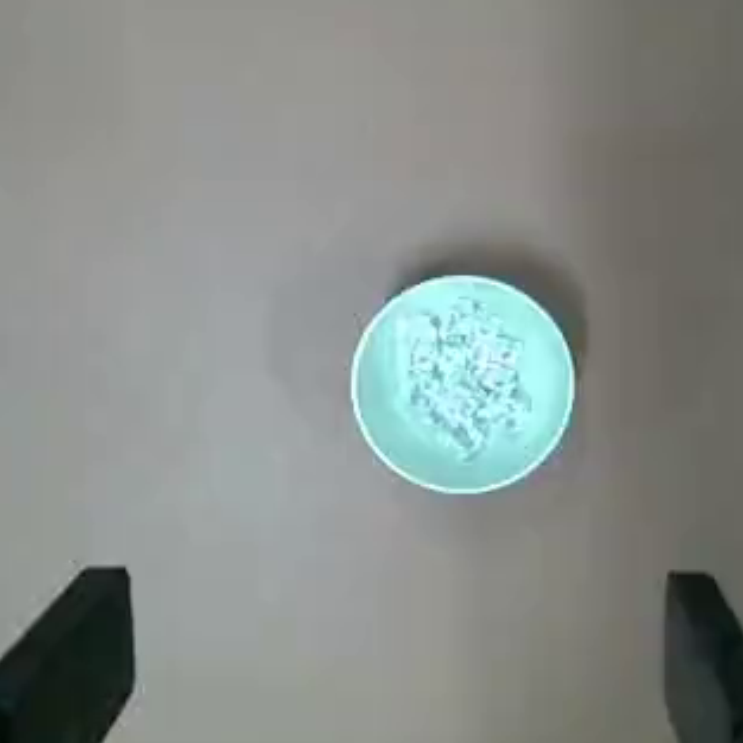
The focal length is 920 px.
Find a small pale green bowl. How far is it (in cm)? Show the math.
Position in the image: (366, 421)
Edges: (352, 385), (575, 385)
Apparent size = 575 - 352 = 223 px
True size ≈ 13.8 cm
Depth = focal length × true size / apparent size = 920 × 13.8 / 223 = 56.9 cm
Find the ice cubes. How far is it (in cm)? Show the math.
Position in the image: (471, 378)
Edges: (449, 304), (475, 454)
Apparent size = √((475 - 449)² + (454 - 304)²) = 152 px
True size ≈ 9.8 cm
Depth = focal length × true size / apparent size = 920 × 9.8 / 152 = 59.3 cm
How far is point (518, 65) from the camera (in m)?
0.587
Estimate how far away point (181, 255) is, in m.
0.604
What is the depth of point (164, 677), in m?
0.639
